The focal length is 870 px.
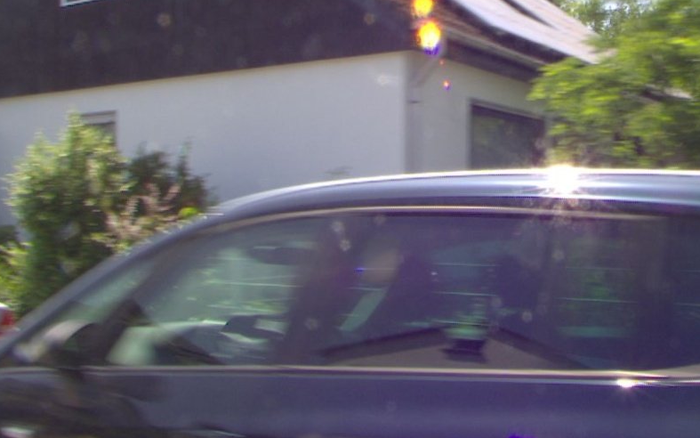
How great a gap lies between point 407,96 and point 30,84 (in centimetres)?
692

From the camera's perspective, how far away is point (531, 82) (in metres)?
10.7

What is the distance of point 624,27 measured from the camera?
10.8 metres

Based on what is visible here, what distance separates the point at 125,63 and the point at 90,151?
366 centimetres

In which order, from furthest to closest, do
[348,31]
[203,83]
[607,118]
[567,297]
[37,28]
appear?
[37,28] > [203,83] > [348,31] > [607,118] > [567,297]

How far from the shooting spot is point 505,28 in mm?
11453

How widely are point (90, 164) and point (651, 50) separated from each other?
6003 millimetres

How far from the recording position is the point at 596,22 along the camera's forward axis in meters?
9.77

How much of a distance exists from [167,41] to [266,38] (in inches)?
70.0

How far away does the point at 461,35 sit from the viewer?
32.7 feet

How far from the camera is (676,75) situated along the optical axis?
36.7 feet

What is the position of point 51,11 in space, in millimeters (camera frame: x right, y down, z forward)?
(-4444, -3016, 13960)

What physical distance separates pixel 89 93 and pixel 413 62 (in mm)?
5666

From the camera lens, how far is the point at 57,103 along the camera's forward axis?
13923 millimetres

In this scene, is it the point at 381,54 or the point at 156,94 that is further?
the point at 156,94

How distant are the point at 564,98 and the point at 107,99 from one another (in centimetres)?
665

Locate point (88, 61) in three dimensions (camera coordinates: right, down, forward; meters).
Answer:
(-3.70, -2.18, 13.24)

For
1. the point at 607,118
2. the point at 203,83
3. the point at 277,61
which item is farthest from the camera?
the point at 203,83

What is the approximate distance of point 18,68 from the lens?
1437cm

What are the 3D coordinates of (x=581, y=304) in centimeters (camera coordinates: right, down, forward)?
(56, 20, 207)

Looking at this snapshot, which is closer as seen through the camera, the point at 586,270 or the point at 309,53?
the point at 586,270

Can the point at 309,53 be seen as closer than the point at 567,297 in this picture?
No

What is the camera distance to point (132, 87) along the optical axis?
12.9 metres
